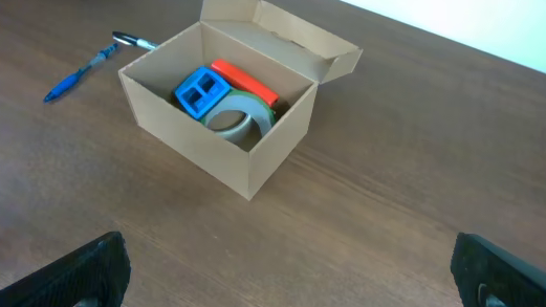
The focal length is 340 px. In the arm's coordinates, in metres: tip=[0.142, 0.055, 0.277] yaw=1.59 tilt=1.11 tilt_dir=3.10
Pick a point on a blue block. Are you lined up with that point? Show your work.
Blue block: at (204, 88)
Going straight down, the gripper lands: below the picture
Offset right in the picture ~ -0.085 m
Offset up in the picture ~ 0.258 m
Picture right, in the arm's axes = (cos(yaw), sin(yaw)) = (cos(1.59), sin(1.59)) = (-0.019, 1.000)
Picture up, in the arm's axes = (-sin(yaw), cos(yaw)) = (-1.000, -0.019)
Move = offset right * picture right + offset up * picture up = -0.085 * (-0.019, 1.000) + 0.258 * (-1.000, -0.019) = (-0.256, -0.090) m
Goal = tip + move = (0.142, 0.055) + (-0.256, -0.090) = (-0.114, -0.035) m
Distance to move = sqrt((-0.256)**2 + (-0.090)**2) = 0.271 m
Lined up (within 0.02 m)? 0.271 >= 0.02, so no
